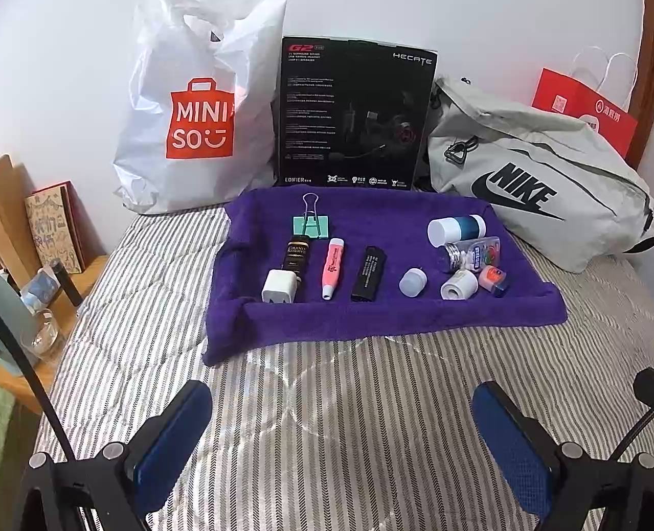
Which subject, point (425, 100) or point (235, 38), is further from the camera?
point (425, 100)

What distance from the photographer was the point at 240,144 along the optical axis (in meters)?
0.37

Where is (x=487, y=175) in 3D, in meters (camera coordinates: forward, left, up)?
(0.400, -0.229, 0.135)

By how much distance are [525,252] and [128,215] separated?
2.473 feet

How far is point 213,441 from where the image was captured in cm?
19.7

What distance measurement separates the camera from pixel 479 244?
0.33 metres

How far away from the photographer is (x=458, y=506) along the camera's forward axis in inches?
6.29

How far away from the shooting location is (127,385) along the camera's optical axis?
0.22 meters

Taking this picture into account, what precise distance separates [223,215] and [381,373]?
0.990 feet

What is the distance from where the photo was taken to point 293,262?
1.077 ft

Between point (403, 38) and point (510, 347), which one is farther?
point (403, 38)

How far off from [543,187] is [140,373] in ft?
1.71

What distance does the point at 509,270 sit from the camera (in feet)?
1.12

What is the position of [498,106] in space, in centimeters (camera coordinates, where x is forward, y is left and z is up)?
(35.0, -23.4, 22.8)

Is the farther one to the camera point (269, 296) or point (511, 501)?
point (269, 296)

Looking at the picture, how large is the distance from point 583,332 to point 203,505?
16.88 inches

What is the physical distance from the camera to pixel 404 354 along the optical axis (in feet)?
0.87

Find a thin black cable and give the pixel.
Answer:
(29, 374)
